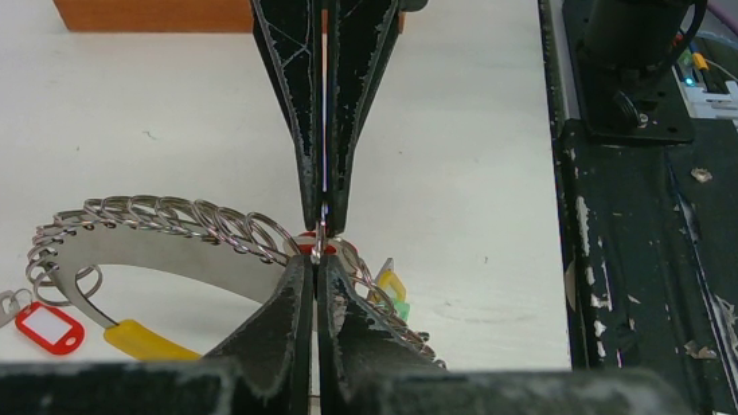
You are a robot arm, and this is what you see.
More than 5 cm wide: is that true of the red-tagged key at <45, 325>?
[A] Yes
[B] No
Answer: [B] No
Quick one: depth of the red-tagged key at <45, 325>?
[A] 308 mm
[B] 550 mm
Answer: [A] 308 mm
